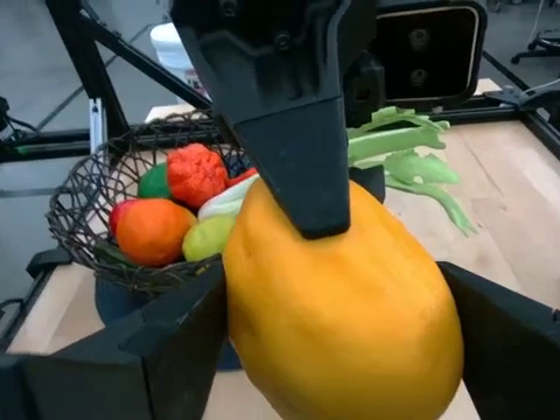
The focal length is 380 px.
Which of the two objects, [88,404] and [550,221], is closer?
[88,404]

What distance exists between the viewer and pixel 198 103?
64.9 cm

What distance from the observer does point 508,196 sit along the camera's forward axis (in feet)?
1.668

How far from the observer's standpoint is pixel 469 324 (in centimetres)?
8.4

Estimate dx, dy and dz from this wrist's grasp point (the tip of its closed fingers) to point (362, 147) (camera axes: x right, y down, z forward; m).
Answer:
(0.061, -0.076, 0.234)

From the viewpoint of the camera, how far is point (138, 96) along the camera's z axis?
2.908m

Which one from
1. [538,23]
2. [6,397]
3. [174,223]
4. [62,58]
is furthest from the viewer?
[62,58]

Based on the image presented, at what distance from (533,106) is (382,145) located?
1.547ft

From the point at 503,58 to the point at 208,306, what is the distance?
11.578ft

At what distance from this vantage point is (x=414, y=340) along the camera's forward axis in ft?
0.243

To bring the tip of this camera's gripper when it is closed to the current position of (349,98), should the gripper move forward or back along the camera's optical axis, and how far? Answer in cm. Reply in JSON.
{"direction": "forward", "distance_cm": 5.6}

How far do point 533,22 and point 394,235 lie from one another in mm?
4099

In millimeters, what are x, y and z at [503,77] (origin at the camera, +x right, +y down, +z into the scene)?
(1631, -966, 2681)

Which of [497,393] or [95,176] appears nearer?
[497,393]

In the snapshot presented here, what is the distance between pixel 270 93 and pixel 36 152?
0.779 meters

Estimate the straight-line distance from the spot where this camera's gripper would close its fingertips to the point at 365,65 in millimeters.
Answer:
99

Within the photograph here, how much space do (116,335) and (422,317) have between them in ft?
0.192

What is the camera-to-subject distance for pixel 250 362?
9.0cm

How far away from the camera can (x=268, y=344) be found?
0.083 metres

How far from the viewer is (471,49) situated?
155 mm

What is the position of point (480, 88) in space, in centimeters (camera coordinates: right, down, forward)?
(40.7, -24.8, 75.0)

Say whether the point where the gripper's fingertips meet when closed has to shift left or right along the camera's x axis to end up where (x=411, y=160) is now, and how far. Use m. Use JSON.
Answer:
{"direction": "right", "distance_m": 0.101}

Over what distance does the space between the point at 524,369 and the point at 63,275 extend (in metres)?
0.536

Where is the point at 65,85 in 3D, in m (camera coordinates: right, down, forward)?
(-1.812, -1.053, 3.244)

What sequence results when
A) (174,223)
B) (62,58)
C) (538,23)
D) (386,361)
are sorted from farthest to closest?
(62,58) → (538,23) → (174,223) → (386,361)

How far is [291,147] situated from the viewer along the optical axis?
9.6cm
